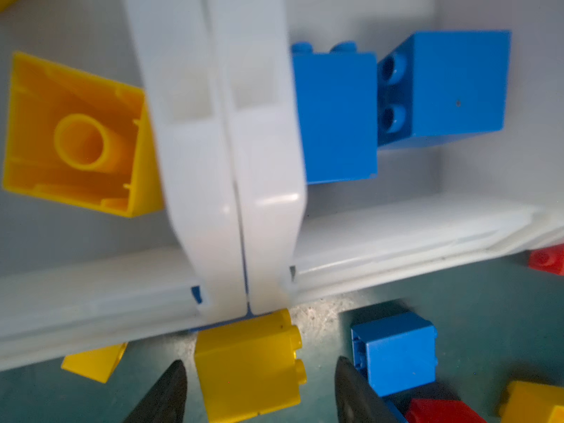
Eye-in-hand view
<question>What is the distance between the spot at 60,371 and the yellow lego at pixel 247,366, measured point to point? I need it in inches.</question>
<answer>3.8in</answer>
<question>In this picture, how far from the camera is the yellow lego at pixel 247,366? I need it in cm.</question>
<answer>8.8cm</answer>
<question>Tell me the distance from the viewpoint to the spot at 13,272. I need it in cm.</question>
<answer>9.1cm</answer>
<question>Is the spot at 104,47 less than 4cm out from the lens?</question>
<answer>no</answer>
